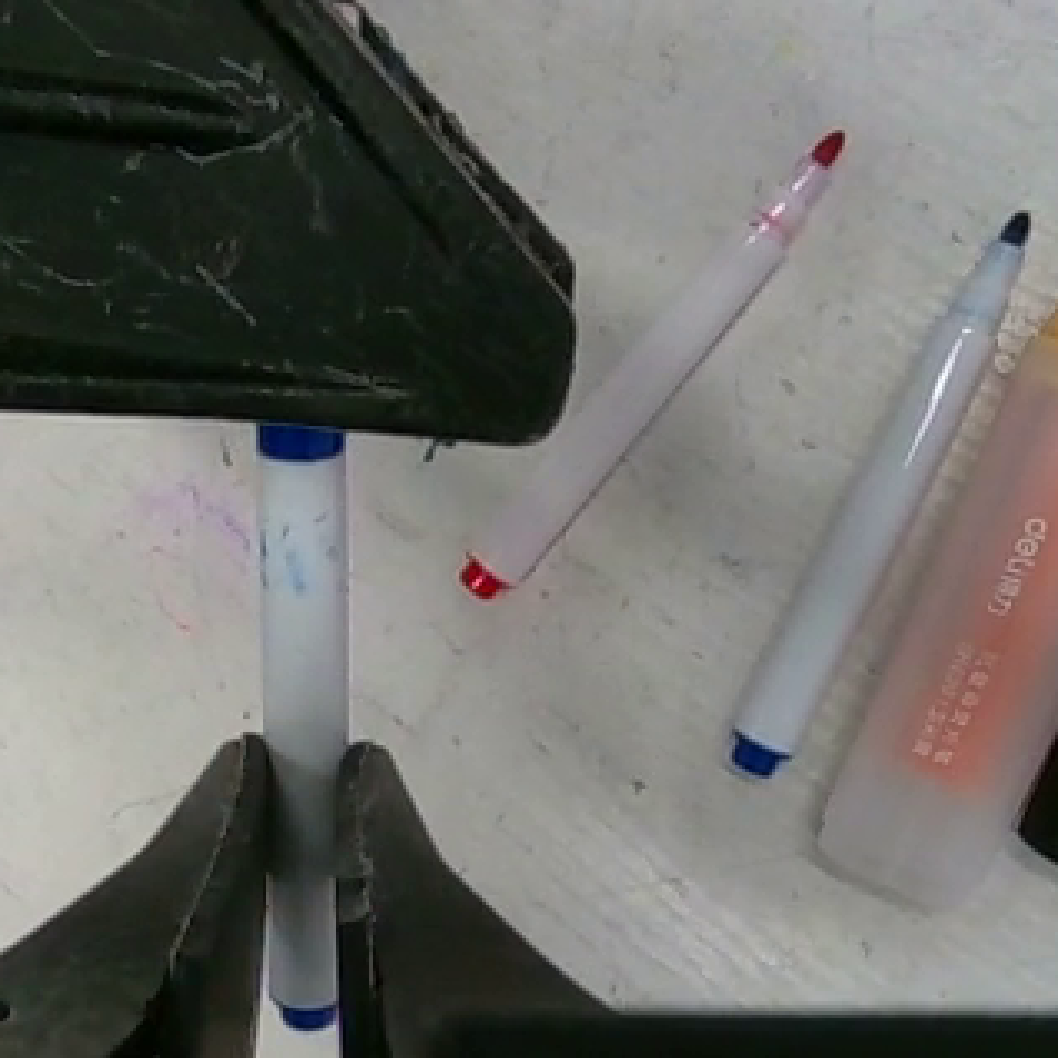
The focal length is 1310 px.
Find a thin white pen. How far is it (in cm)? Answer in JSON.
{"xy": [796, 670], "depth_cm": 19.5}
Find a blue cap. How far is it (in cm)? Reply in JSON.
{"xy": [750, 753], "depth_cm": 19.9}
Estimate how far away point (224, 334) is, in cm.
11.0
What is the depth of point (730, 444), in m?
0.203
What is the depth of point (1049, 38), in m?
0.179
